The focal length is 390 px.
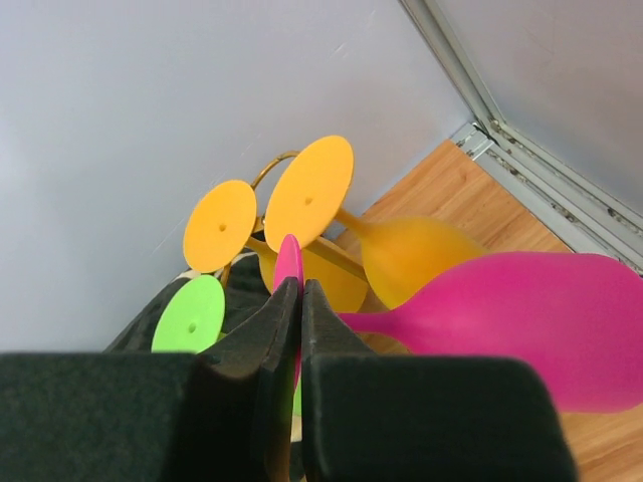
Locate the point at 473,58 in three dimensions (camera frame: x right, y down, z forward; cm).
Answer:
(20.7, -23.9, 51.6)

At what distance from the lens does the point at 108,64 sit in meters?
0.440

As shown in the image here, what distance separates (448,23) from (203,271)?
1.438ft

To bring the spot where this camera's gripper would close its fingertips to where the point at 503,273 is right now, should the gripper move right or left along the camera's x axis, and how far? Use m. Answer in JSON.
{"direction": "right", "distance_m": 0.092}

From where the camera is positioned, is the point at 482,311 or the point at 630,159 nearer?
the point at 482,311

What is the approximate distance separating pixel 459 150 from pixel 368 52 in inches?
8.19

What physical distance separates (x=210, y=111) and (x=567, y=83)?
15.80 inches

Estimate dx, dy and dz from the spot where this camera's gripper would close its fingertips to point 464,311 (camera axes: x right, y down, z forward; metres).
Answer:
(0.070, 0.013, 0.021)

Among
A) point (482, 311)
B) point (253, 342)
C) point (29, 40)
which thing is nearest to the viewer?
point (253, 342)

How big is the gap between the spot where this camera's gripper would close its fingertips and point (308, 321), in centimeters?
5.0

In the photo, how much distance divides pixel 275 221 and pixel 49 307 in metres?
0.583

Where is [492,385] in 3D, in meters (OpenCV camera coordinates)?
(0.014, 0.012, 0.032)

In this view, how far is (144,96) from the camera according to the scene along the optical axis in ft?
1.550

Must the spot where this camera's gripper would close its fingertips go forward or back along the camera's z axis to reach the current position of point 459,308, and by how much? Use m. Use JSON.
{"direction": "forward", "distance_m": 0.023}

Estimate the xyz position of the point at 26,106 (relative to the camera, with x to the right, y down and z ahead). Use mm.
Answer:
(-334, -151, 443)

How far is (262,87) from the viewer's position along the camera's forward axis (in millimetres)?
509

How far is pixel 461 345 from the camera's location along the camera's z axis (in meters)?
0.167

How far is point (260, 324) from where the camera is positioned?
0.319 ft

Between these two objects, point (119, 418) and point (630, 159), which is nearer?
point (119, 418)

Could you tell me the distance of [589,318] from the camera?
0.166 metres

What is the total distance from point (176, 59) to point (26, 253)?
36.0 centimetres

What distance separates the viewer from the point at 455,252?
0.853 ft

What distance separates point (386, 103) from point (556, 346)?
48.0 centimetres

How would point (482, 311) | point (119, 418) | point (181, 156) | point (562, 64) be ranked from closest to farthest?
1. point (119, 418)
2. point (482, 311)
3. point (562, 64)
4. point (181, 156)

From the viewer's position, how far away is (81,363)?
3.3 centimetres

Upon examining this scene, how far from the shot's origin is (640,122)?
1.000 ft

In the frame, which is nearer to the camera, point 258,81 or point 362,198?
point 258,81
